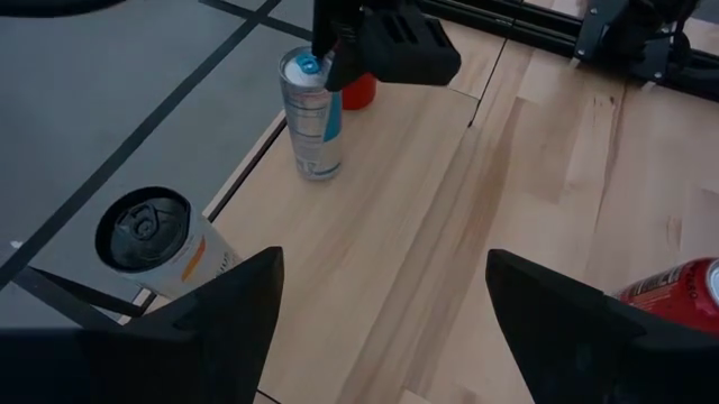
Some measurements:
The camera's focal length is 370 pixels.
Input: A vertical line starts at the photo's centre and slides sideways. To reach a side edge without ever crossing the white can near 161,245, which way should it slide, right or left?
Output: right
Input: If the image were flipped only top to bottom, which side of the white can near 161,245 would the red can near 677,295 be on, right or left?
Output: right
